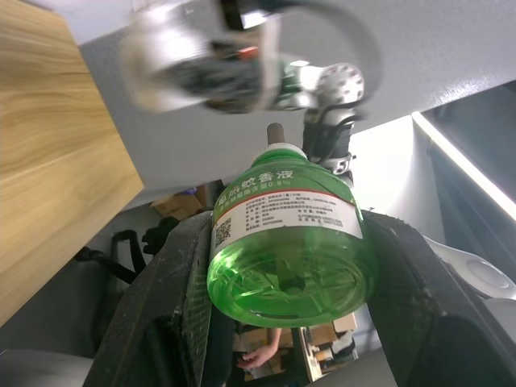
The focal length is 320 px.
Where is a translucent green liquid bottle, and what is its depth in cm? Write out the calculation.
Position in the image: (293, 264)
Opposite edges: (213, 229), (369, 243)
Apparent span = √((369 − 213)² + (243 − 229)²) = 157 px
Physical span ≈ 3.8 cm
Depth = focal length × physical span ÷ apparent span = 320 × 3.8 ÷ 157 = 7.7 cm
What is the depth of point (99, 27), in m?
0.617
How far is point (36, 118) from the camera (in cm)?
36.8
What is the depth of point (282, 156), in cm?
10.0
